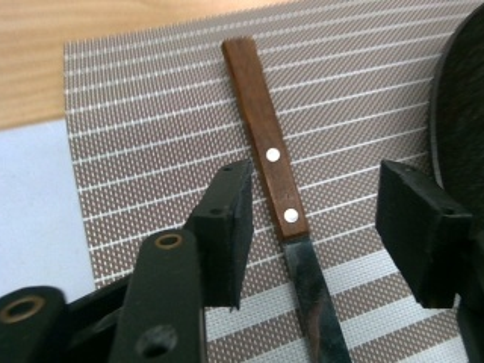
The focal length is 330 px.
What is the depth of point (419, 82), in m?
0.176
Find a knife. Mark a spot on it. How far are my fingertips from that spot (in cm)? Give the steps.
Where the fingertips would meet: at (312, 187), depth ≈ 11.2 cm
Knife: at (319, 321), depth ≈ 13.4 cm
Ahead = object depth - fingertip depth = 13.4 - 11.2 = 2.2 cm
Right of the fingertips ≈ 0.5 cm
Down from the fingertips ≈ 5.5 cm
Distance = sqrt(ahead^2 + right^2 + down^2) = sqrt(2.2^2 + 0.5^2 + 5.5^2) = 5.9 cm
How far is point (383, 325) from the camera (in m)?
0.141
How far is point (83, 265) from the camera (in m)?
0.132
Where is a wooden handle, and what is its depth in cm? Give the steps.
Pixel: (241, 59)
Edges: (236, 39), (296, 238)
Size in the image = sqrt((296 - 236)^2 + (238 - 39)^2) = 208 px
Physical size ≈ 9.8 cm
Depth = focal length * physical size / size in the image = 330 * 9.8 / 208 = 15.5 cm
